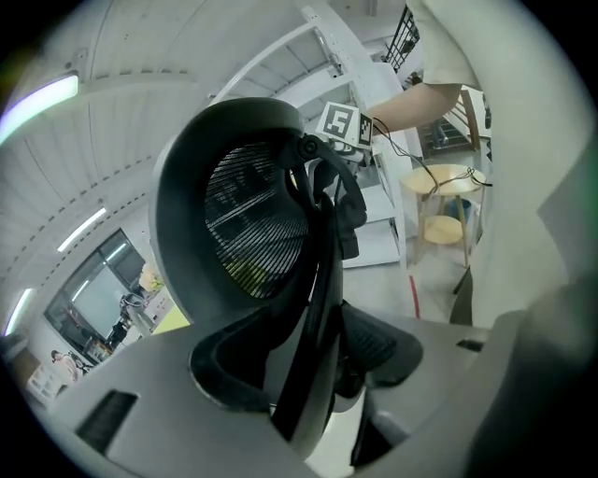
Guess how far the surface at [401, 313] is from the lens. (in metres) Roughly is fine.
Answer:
0.84 m from the camera.
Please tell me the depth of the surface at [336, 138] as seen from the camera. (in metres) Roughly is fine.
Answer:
I'd estimate 0.22 m.
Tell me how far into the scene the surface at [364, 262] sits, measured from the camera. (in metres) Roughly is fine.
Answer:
Around 1.18 m.
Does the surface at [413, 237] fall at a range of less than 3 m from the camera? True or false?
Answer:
True
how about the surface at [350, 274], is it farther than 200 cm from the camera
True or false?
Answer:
False
